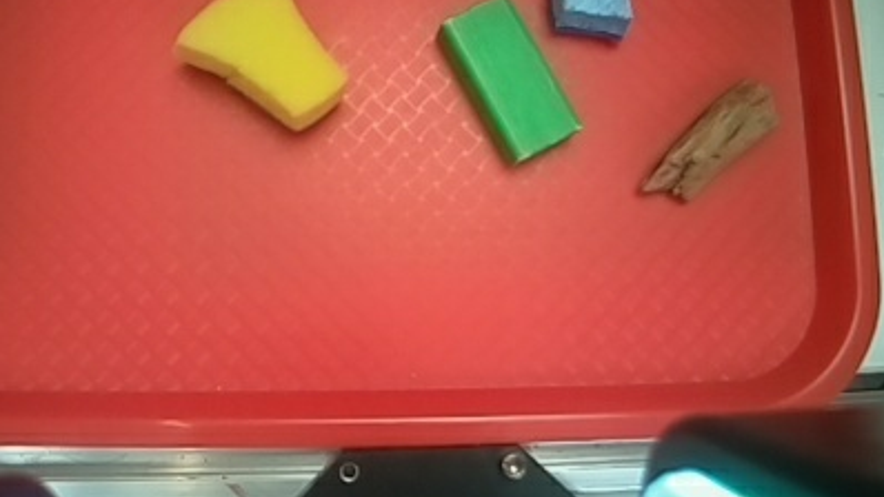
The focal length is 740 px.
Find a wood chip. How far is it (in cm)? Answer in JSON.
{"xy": [714, 143], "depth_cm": 28.2}
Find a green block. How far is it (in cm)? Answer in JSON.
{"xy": [509, 76], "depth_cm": 28.2}
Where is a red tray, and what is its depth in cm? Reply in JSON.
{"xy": [32, 287], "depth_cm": 28.1}
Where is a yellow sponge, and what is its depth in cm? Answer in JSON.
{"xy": [260, 54], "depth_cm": 27.0}
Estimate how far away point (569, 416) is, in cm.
26.9
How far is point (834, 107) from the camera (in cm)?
28.6
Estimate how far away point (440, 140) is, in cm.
29.1
